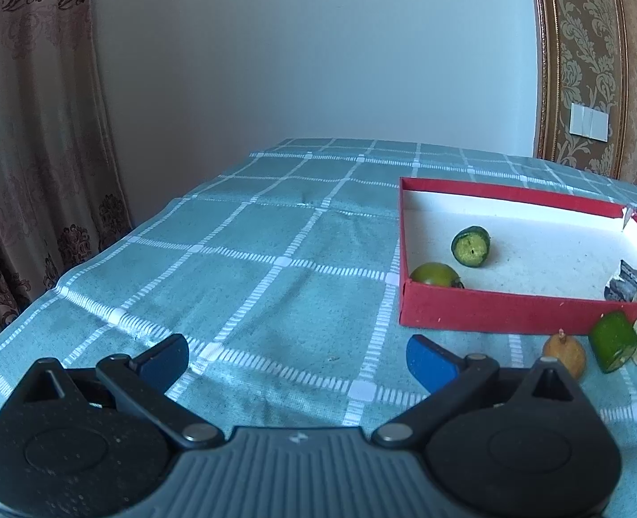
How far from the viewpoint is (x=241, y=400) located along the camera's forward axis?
15.7 cm

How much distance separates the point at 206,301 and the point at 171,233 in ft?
0.45

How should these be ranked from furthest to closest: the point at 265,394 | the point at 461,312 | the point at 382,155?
the point at 382,155, the point at 461,312, the point at 265,394

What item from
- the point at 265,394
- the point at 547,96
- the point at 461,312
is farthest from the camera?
the point at 547,96

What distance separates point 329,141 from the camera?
660mm

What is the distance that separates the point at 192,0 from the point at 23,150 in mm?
581

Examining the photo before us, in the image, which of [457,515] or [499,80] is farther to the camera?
[499,80]

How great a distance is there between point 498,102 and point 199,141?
0.83 meters

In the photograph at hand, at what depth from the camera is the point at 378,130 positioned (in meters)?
0.81

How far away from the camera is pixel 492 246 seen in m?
0.27

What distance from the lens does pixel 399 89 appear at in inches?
29.50

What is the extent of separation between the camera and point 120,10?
24.29 inches

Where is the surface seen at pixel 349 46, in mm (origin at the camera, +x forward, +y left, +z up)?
(704, -86, 527)

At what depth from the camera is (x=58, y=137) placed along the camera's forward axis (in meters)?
0.63

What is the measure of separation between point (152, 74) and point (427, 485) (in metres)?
1.00

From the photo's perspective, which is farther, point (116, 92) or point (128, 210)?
point (128, 210)

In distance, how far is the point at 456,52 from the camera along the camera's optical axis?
68.0cm

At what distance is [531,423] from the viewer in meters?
0.06

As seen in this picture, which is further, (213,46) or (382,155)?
(213,46)

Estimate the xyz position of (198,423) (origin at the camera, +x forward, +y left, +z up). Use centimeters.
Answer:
(6.3, 2.6, -3.6)

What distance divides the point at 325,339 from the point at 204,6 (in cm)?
89.3

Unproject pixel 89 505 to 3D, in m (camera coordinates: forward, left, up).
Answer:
(0.032, 0.036, -0.040)

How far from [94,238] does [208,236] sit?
728mm
